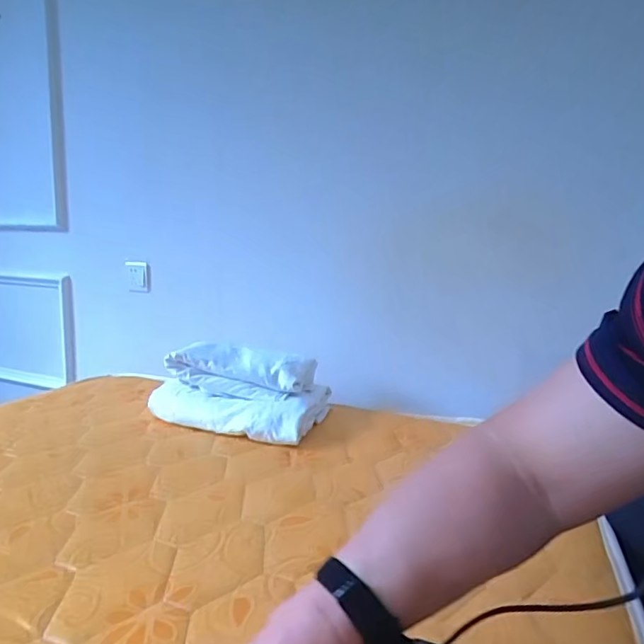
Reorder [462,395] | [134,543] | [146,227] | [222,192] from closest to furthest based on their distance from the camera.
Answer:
[134,543]
[222,192]
[146,227]
[462,395]

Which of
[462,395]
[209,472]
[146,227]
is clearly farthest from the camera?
[462,395]

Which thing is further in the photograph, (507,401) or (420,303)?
(507,401)

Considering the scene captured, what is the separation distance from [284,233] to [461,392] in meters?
0.73

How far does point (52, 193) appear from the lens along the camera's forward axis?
1441 millimetres

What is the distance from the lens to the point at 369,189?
3.086ft

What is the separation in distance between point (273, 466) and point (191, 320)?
2.999 feet

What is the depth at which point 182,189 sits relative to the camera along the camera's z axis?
103.6cm

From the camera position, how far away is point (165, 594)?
19.30 inches

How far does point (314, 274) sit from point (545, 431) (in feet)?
3.78

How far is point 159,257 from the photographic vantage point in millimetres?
1344

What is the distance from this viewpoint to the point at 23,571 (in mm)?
520

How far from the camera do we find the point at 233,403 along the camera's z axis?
3.060ft

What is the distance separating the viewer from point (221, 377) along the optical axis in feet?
3.08

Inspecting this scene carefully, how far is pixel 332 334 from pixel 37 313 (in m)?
1.03

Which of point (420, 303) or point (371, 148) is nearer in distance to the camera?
point (371, 148)

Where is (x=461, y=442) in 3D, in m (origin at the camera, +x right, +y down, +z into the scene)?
(0.111, 0.096, 0.377)

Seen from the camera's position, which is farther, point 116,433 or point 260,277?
point 260,277

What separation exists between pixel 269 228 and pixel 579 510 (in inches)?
38.73

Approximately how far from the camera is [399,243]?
1130mm

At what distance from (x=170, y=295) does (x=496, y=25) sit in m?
1.17

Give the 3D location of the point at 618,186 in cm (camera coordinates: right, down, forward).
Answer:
(55.6, -25.4, 88.9)

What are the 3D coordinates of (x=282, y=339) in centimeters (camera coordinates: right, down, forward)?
(-14.5, 6.3, 172.7)
